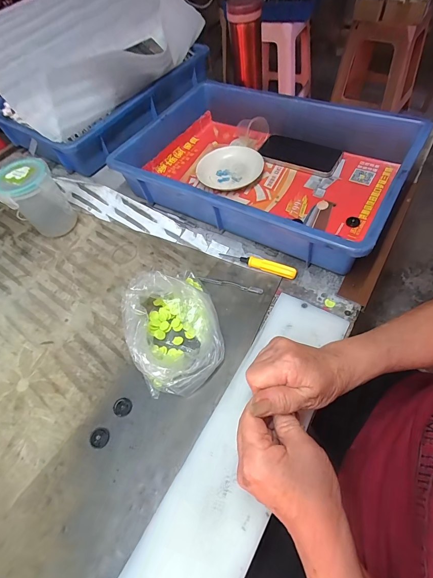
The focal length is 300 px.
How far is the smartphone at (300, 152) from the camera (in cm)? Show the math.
Edge pixels: (262, 145), (338, 164)
True size across the line of sight ~ 14.6 cm
Size in the image = sqrt((338 - 262)**2 + (164 - 145)**2) = 78 px
Distance = focal length * true size / size in the image = 300 * 14.6 / 78 = 56.2 cm
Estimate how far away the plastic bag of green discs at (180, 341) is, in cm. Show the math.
Edge pixels: (157, 271), (157, 397)
True size across the line of sight ~ 15.3 cm
Size in the image = 397 - 271 = 126 px
Distance = focal length * true size / size in the image = 300 * 15.3 / 126 = 36.4 cm
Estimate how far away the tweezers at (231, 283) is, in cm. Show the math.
Edge pixels: (196, 277), (263, 292)
True size across the line of sight ~ 9.8 cm
Size in the image = sqrt((263 - 196)**2 + (292 - 277)**2) = 69 px
Distance = focal length * true size / size in the image = 300 * 9.8 / 69 = 42.6 cm
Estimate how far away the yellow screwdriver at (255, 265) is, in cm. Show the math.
Edge pixels: (223, 254), (296, 276)
True size across the line of sight ~ 11.1 cm
Size in the image = sqrt((296 - 223)**2 + (276 - 254)**2) = 76 px
Distance = focal length * true size / size in the image = 300 * 11.1 / 76 = 43.8 cm
